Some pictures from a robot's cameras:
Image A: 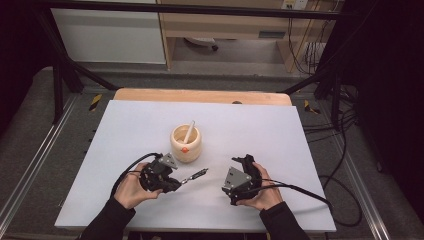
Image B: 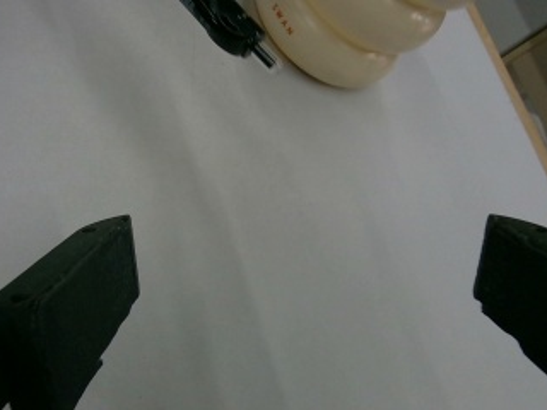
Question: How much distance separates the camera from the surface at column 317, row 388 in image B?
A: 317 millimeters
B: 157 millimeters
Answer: B

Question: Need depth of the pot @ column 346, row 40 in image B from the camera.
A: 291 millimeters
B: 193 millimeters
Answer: B

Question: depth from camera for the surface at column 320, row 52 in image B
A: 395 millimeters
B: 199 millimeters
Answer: B

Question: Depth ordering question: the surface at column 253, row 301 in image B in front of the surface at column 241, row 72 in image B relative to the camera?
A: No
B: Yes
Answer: B

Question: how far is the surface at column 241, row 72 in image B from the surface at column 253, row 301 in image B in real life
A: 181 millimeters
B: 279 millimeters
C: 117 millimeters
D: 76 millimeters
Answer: C

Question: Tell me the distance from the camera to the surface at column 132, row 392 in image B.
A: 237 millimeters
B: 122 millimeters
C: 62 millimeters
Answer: B

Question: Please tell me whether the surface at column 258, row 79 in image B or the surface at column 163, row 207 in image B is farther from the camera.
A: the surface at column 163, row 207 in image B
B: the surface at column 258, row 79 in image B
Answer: B

